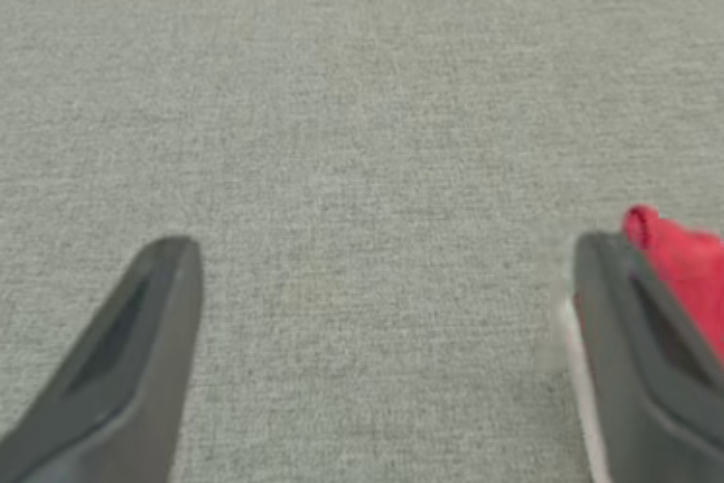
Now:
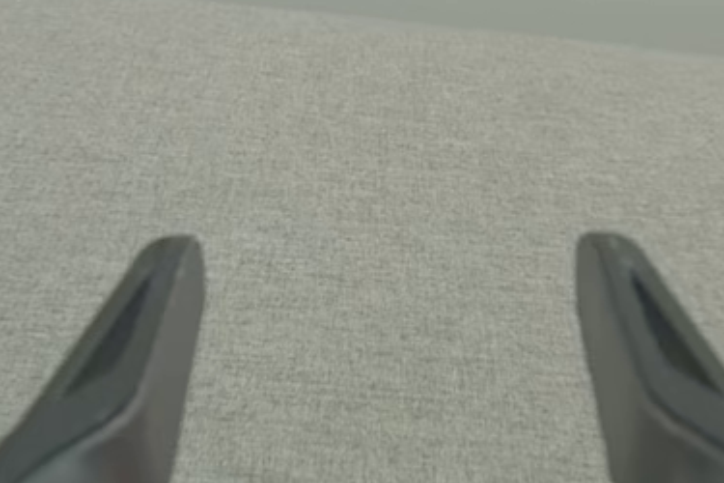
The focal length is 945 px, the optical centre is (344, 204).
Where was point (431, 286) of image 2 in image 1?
[526, 207]
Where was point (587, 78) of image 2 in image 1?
out of view
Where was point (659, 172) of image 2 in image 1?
out of view
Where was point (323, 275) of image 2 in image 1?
[411, 210]
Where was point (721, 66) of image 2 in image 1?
out of view
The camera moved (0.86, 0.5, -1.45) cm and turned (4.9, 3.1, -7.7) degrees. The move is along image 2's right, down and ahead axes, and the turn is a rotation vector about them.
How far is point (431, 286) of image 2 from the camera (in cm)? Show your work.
Match in image 1: (526, 207)
Lens distortion: small
Corrected for the turn = (526, 207) rotated by (-4.9, -3.1, 7.7) degrees = (467, 308)
Shift in x = 467 - 431 = 36 px
Pixels from centre = 467 - 344 = 123 px
Depth = (focal length × move right - pixels from centre × move ahead) / shift = (945 × 0.86 - 123 × (-1.45)) / 36 = (812.7 - (-178.35)) / 36 = 991.05 / 36 = 27.5 cm
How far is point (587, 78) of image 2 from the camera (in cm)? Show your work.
Match in image 1: out of view, so can't triangulate
Estimated depth ≈ 40.2 cm
